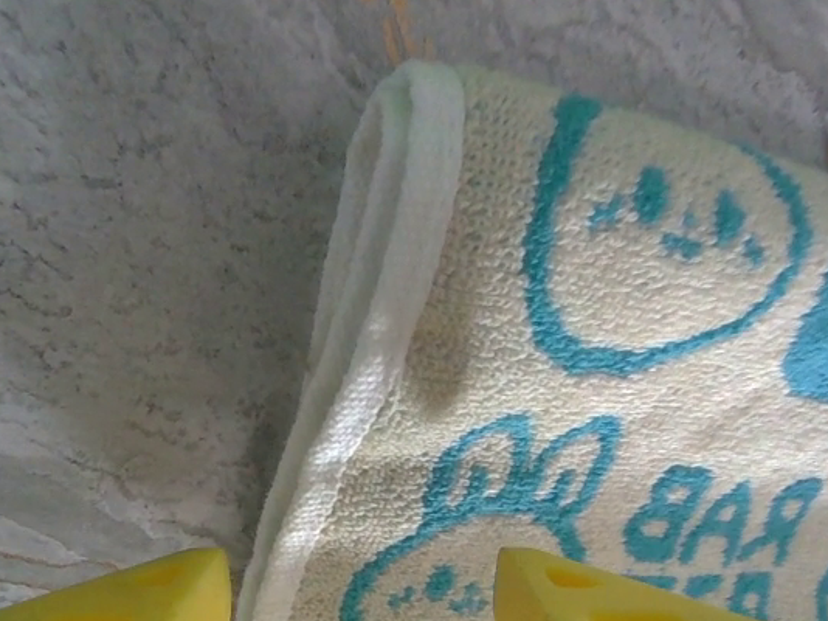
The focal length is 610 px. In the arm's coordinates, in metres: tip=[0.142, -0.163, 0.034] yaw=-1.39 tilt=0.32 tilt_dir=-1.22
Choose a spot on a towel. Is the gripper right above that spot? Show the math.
Towel: at (579, 337)
Spot straight below the gripper: (346, 548)
Error right in the image ≈ 0.036 m
Error up in the image ≈ 0.035 m
Image right, in the arm's axes = (cos(yaw), sin(yaw)) = (cos(-1.39), sin(-1.39)) = (0.180, -0.984)
Image up, in the arm's axes = (-sin(yaw), cos(yaw)) = (0.984, 0.180)
Move = error right × image right + error up × image up = 0.036 × (0.180, -0.984) + 0.035 × (0.984, 0.180) = (0.041, -0.029) m
Target = tip + move = (0.142, -0.163) + (0.041, -0.029) = (0.183, -0.192) m
Distance to move = √(0.041² + (-0.029)²) = 0.050 m
Lined up (within 0.02 m)? 0.050 ≥ 0.02, so no
